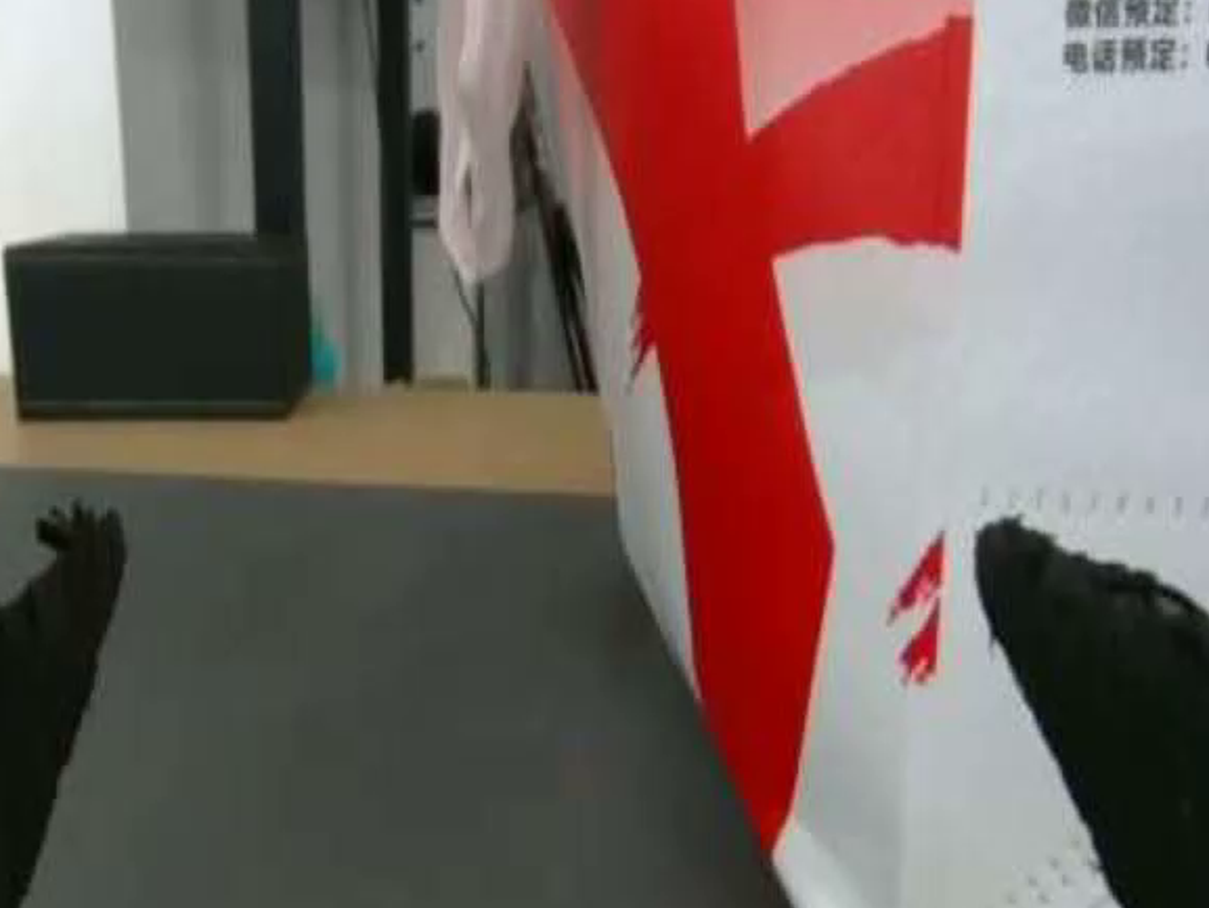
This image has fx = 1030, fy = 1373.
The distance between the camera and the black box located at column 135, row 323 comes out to 0.731 m.
